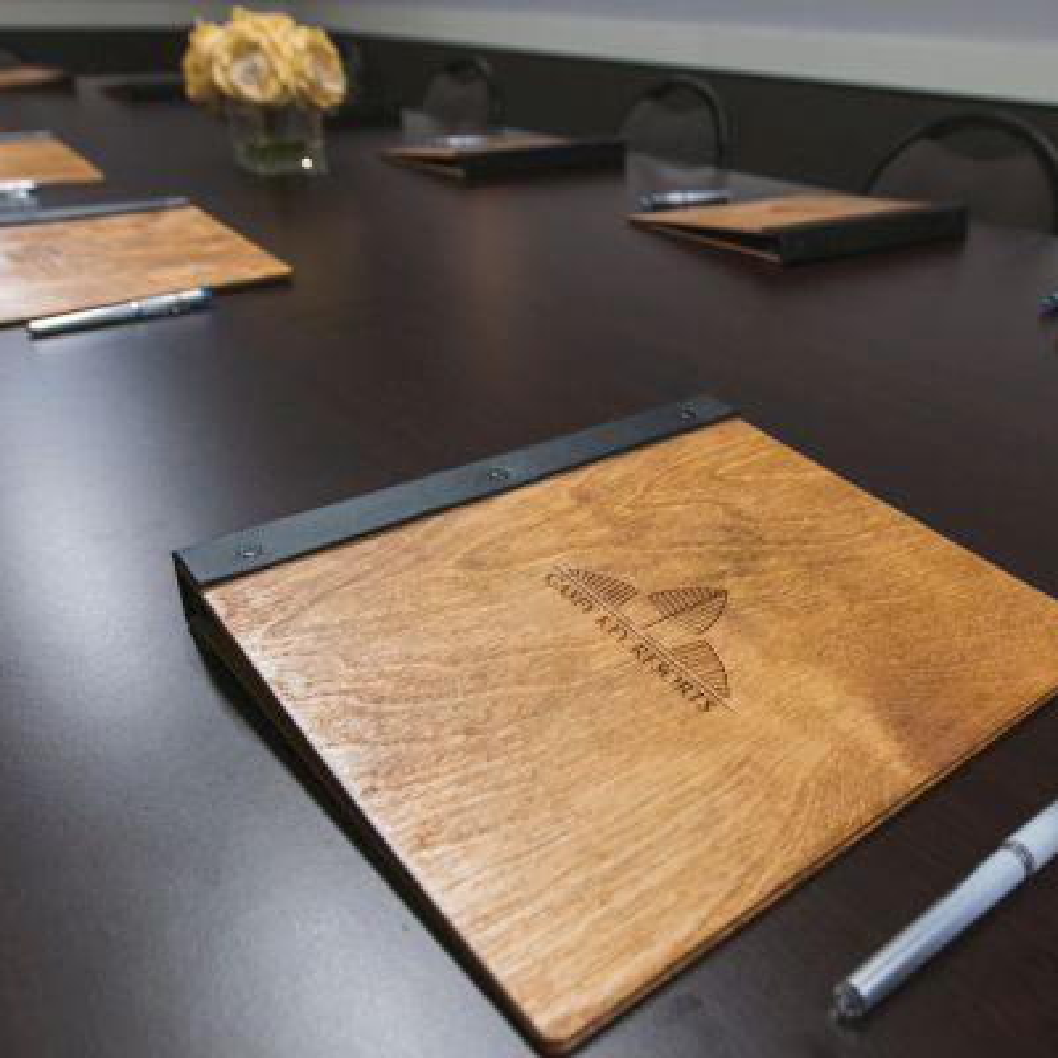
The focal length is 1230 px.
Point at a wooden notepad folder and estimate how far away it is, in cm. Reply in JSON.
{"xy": [622, 683], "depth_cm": 46.8}
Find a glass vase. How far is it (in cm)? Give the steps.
Location: (276, 138)
Edge pixels: (228, 128), (324, 149)
Size in pixels = sqrt((324 - 228)^2 + (149 - 128)^2) = 98 px
Physical size ≈ 10.9 cm
Distance = focal length * physical size / size in pixels = 1230 * 10.9 / 98 = 136.8 cm
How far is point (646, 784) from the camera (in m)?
0.429
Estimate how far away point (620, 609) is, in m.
0.505
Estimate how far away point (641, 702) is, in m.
0.461
